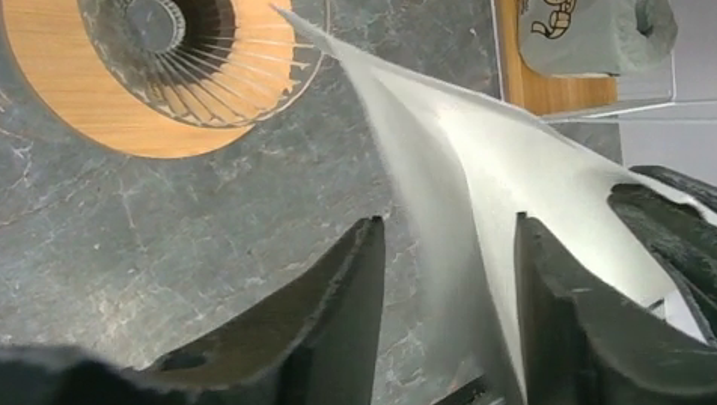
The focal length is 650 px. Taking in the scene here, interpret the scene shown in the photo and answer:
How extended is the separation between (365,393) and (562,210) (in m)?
0.062

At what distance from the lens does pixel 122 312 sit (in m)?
0.434

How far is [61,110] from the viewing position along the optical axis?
0.876ft

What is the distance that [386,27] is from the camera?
536mm

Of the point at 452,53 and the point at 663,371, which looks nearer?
the point at 663,371

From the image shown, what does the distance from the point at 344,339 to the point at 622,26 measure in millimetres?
520

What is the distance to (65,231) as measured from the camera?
41.1 centimetres

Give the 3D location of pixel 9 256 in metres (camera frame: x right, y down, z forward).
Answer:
(-0.191, 0.029, 0.396)

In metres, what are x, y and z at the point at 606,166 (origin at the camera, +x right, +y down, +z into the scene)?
(0.059, -0.008, 0.148)

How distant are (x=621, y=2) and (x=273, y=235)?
350 millimetres

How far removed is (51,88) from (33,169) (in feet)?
0.497

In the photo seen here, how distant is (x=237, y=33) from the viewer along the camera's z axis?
0.304m

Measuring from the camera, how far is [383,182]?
0.545 meters

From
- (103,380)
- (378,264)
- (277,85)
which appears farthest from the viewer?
(277,85)

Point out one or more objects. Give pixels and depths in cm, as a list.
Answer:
- coffee filter (472, 152): 14.7 cm

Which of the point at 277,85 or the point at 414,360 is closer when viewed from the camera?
the point at 277,85

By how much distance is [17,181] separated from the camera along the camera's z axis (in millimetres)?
395

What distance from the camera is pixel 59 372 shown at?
3.7 cm
